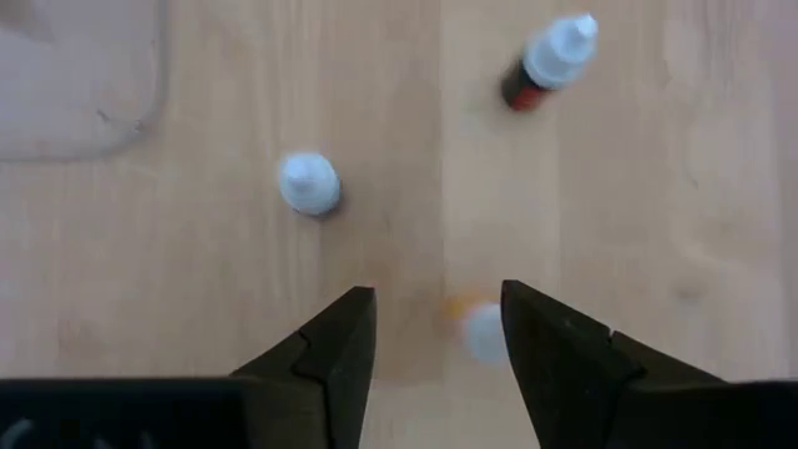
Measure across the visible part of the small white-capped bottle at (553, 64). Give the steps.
Real size ≈ 1.8 cm
Opposite edges: (534, 39), (568, 84)
Apparent size = √((568 − 534)² + (84 − 39)²) = 56 px
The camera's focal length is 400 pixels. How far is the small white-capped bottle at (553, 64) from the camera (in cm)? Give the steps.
Distance from the camera = focal length × real size / apparent size = 400 × 1.8 / 56 = 12.9 cm
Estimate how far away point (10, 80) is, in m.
0.140
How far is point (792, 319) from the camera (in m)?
0.174
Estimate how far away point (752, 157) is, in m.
0.175
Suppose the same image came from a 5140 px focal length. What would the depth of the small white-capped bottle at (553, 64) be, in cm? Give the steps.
Distance from the camera = focal length × real size / apparent size = 5140 × 1.8 / 56 = 165.2 cm
